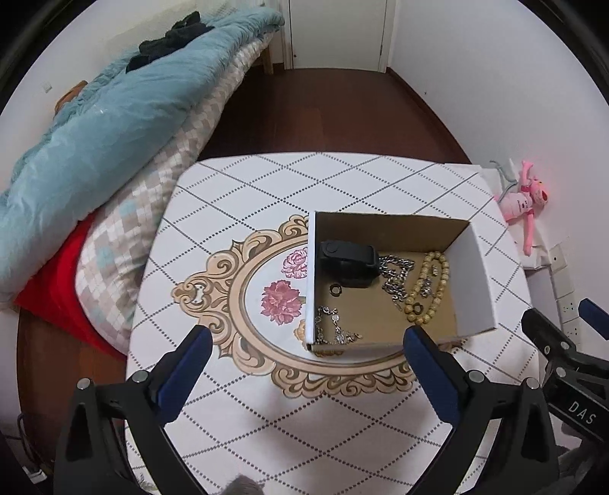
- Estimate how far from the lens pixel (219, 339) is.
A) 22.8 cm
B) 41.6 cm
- A
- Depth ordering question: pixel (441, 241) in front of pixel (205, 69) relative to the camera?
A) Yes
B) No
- A
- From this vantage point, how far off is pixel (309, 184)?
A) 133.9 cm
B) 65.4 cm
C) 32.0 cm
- C
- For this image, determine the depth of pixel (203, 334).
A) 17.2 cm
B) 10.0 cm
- B
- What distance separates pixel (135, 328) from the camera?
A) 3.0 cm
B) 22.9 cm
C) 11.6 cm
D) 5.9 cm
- B
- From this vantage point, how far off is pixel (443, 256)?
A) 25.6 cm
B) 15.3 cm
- A
